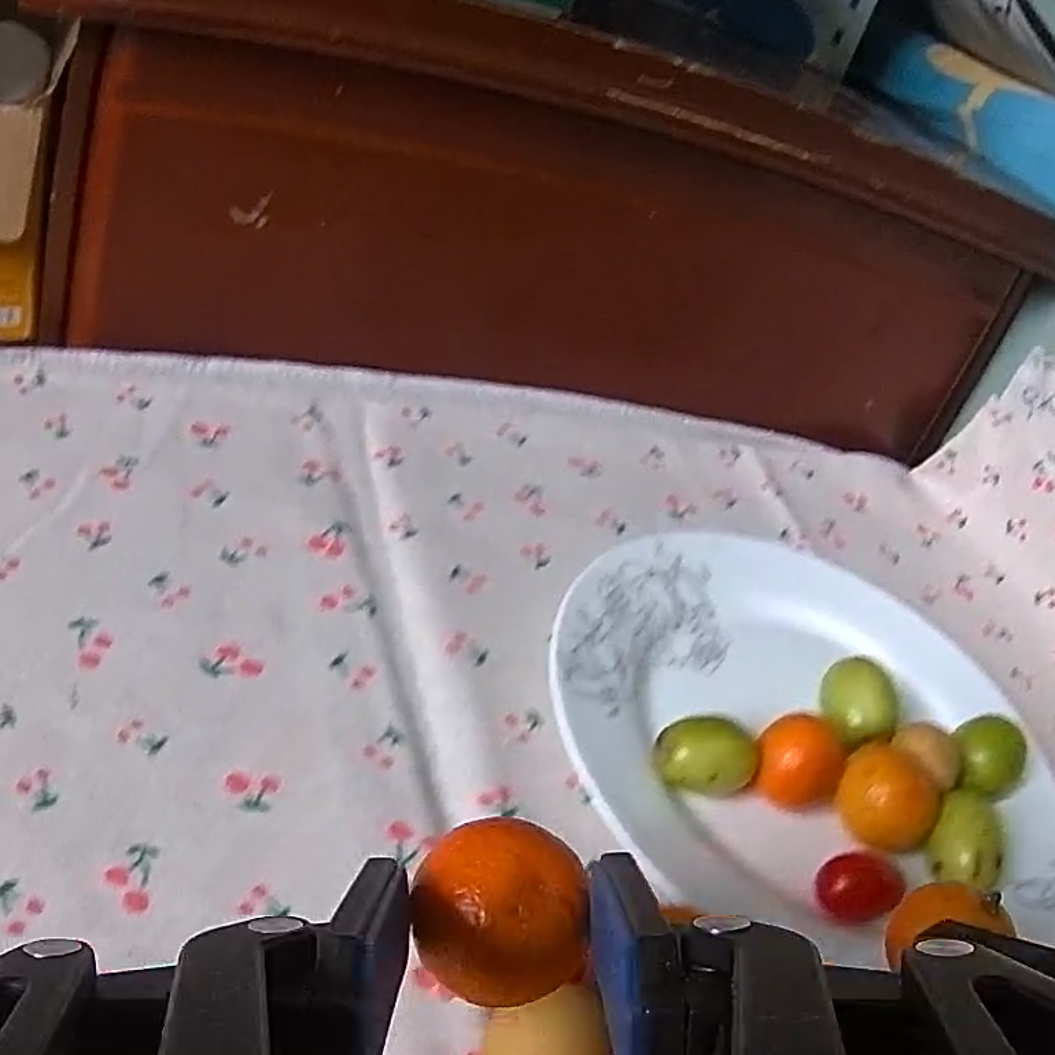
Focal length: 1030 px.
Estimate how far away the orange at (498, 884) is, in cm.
15.8
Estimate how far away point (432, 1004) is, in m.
0.234
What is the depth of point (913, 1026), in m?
0.089
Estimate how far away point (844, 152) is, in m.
0.373
